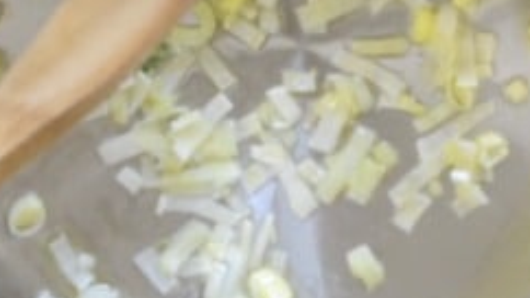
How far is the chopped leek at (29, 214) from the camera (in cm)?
81.1
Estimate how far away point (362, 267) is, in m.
0.823
